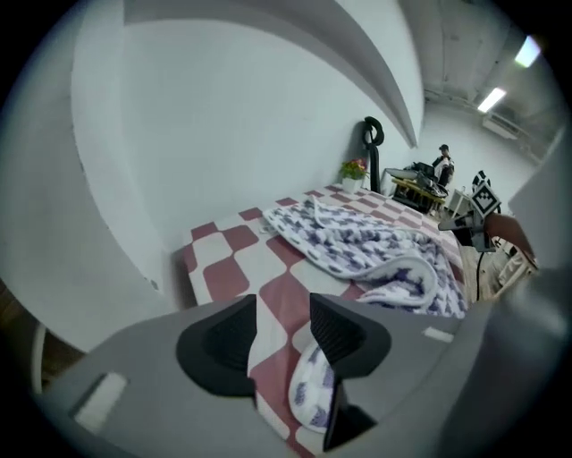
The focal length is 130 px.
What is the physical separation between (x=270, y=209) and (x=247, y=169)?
0.15 m

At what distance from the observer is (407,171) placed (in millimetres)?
1152

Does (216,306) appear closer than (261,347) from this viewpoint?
Yes

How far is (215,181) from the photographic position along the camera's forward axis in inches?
13.87

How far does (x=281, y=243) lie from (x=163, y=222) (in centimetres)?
33.6

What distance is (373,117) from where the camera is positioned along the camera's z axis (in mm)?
562

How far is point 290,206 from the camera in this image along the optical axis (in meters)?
0.44

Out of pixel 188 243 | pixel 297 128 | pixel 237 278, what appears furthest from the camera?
pixel 297 128

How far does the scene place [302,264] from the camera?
0.809 feet

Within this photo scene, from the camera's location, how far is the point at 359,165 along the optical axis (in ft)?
1.62

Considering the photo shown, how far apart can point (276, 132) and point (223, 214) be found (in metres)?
0.32

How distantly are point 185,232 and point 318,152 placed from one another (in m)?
0.61

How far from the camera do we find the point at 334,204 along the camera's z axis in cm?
46.9

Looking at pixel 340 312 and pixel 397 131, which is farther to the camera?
pixel 397 131

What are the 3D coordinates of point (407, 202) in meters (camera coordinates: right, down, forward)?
(1.112, -0.240, 0.984)

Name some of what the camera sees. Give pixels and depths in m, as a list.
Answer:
- towel (375, 251): 0.252 m

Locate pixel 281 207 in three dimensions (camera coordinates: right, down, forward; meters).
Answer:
(-0.017, -0.065, 0.421)

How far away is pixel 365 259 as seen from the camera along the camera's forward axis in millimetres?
236
